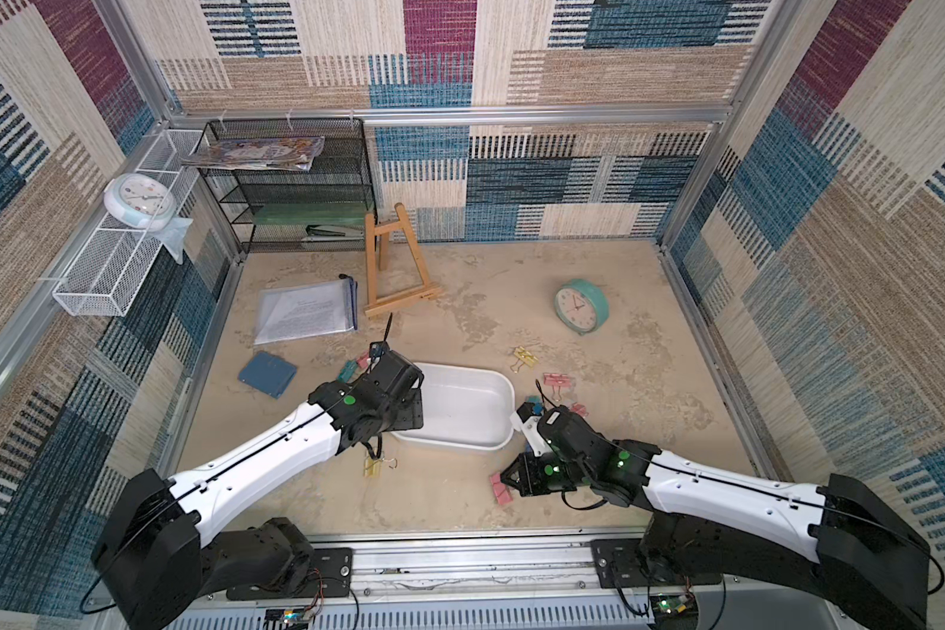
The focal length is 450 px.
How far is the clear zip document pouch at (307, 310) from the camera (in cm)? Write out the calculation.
Physical size ~ 24.7 cm
Endpoints: (256, 317), (358, 302)
Size in the image = sqrt((358 - 256)**2 + (317 - 302)**2) = 103 px
Distance = focal length * physical size / size in the image = 450 * 24.7 / 103 = 107.9 cm
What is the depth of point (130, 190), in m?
0.76
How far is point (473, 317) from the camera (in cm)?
108.3
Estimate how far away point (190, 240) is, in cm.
104.5
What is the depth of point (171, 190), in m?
0.80
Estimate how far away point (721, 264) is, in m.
1.04
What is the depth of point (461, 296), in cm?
111.7
